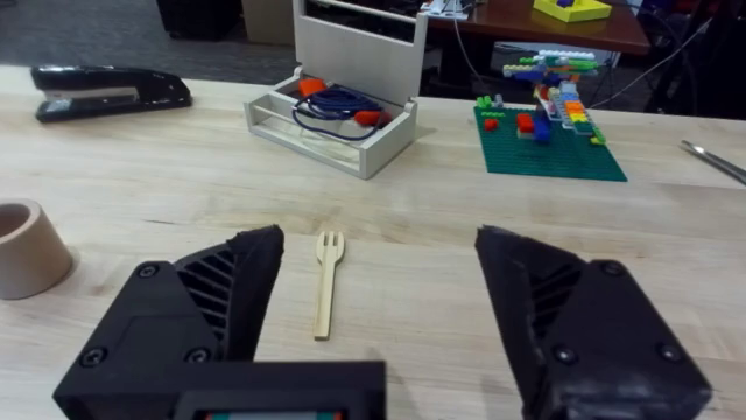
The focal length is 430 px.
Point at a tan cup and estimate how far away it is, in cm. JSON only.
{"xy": [25, 247], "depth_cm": 32.0}
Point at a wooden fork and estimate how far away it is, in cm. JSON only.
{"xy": [326, 284], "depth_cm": 35.4}
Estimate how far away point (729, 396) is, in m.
0.296
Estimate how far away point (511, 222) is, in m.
0.428
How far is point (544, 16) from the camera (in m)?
1.322
